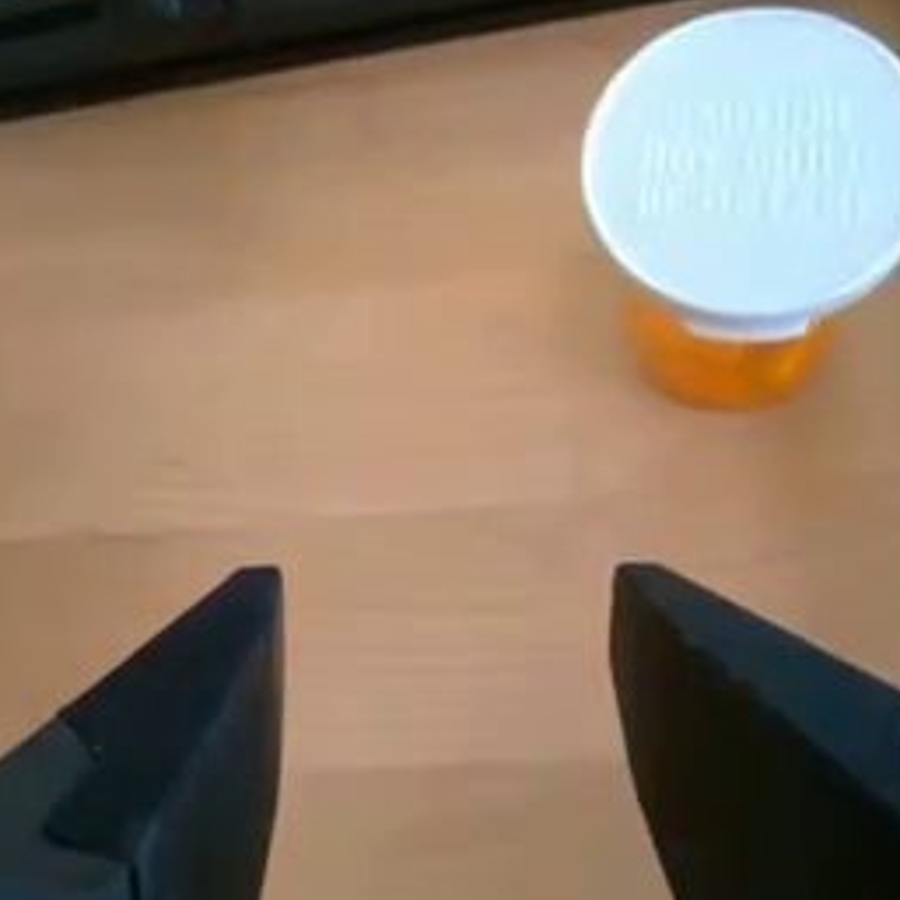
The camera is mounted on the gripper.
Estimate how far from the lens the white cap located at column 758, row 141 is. 150 millimeters
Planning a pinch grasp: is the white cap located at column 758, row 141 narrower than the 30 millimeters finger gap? No
